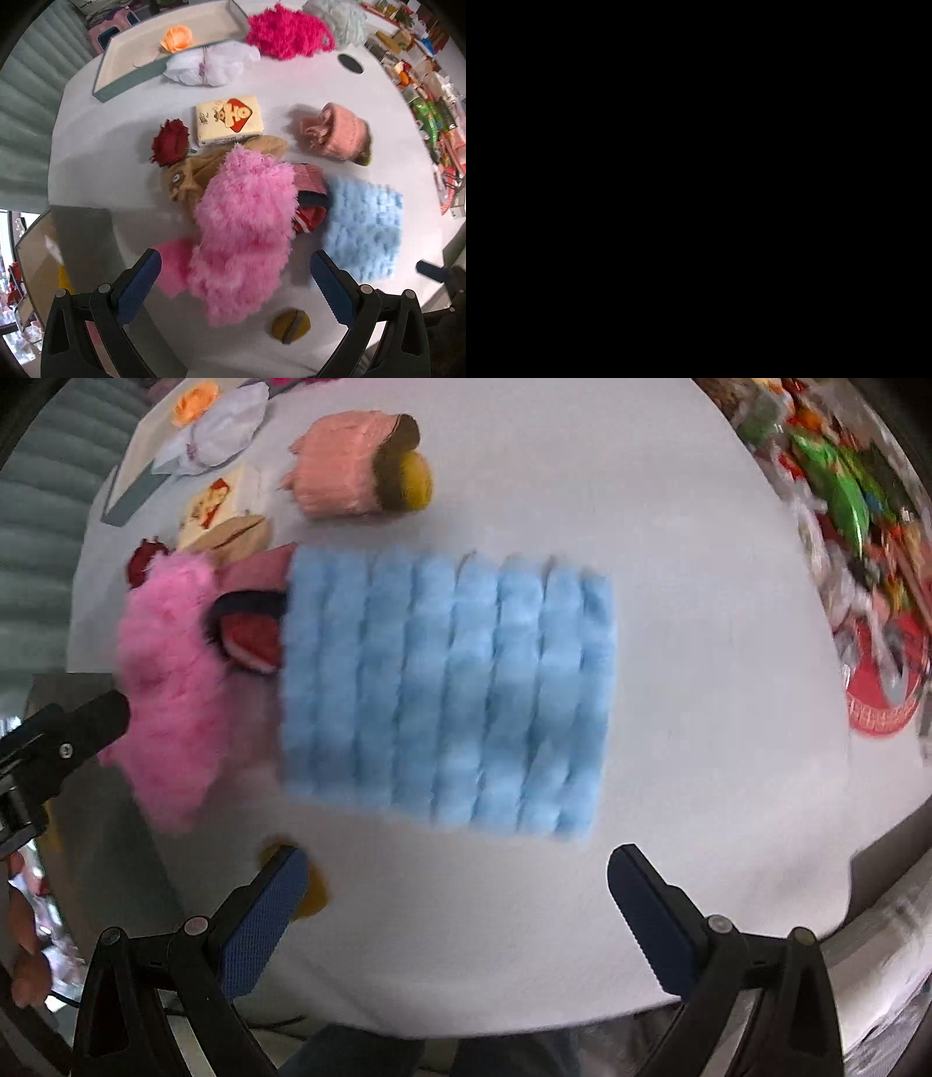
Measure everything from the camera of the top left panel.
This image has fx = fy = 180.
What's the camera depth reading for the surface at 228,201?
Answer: ~12.5 cm
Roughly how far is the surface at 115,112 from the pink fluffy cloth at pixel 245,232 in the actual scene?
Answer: ~27.3 cm
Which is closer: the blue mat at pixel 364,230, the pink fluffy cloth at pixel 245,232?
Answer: the pink fluffy cloth
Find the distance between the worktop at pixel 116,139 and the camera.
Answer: ~21.2 cm
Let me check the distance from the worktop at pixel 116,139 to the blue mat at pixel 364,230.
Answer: ~35.7 cm
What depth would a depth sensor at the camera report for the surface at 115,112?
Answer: ~21.7 cm
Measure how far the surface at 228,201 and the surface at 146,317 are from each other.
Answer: ~20.3 cm
